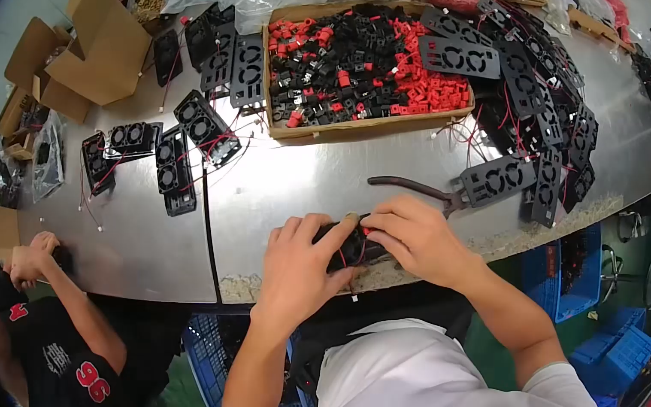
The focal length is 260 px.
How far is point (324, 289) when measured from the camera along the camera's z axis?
278 mm

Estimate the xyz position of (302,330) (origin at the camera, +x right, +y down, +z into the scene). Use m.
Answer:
(-0.062, 0.310, 0.592)

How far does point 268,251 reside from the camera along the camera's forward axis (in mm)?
301

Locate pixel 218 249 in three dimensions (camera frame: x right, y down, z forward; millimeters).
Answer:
(-158, 68, 359)

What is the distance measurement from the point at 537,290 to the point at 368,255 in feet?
3.926

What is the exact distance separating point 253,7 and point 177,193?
313 millimetres

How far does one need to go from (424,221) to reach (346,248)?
10.0cm

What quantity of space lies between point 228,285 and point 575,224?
621 mm

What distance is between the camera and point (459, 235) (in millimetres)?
347

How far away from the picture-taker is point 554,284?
2.636ft

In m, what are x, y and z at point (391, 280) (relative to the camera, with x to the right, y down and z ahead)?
(0.089, 0.107, 0.345)

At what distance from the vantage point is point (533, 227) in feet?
1.117

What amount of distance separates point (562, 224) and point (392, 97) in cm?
38.9

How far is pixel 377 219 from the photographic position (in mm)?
287

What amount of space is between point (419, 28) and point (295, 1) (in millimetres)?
218

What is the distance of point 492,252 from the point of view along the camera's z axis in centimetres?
34.1

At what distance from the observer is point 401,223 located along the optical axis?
26.6 cm

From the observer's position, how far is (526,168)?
1.065 ft

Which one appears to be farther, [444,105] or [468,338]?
[468,338]
